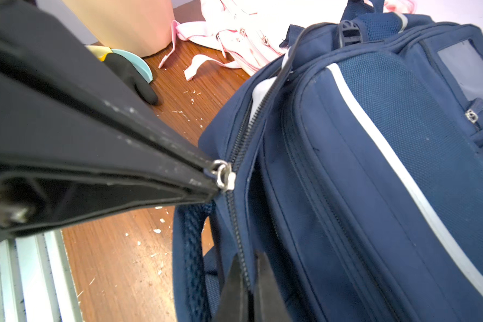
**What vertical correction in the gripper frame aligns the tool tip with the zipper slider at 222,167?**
0.043m up

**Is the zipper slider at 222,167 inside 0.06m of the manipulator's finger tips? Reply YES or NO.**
YES

